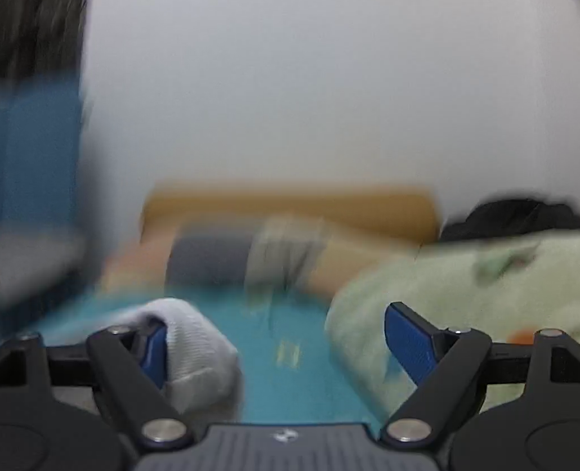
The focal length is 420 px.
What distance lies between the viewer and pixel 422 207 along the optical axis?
109.3 cm

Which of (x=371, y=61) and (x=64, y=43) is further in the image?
(x=64, y=43)

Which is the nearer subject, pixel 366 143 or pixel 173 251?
pixel 173 251

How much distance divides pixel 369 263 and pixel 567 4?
896mm

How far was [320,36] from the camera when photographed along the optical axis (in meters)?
1.128

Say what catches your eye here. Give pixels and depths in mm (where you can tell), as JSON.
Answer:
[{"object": "wooden headboard", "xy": [292, 205], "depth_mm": 1115}, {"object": "white garment", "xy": [197, 340]}, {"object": "pale green blanket", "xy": [534, 305], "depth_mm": 318}]

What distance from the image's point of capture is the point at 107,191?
1309 millimetres

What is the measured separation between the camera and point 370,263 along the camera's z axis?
80.5 centimetres

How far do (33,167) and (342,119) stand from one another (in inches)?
38.14

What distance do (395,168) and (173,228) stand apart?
2.113 ft

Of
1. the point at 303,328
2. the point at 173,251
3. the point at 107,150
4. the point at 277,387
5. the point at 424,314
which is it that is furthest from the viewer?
the point at 107,150

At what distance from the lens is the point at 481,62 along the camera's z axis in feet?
3.489

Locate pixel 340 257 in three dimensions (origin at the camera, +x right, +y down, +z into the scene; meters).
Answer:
(0.098, 0.043, 0.810)

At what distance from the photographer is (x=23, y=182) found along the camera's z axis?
1139 millimetres

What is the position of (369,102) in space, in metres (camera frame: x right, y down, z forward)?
(0.228, -0.380, 1.141)

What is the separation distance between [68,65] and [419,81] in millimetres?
1260

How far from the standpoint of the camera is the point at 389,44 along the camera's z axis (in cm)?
110.2

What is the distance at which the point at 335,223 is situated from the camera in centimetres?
108.9
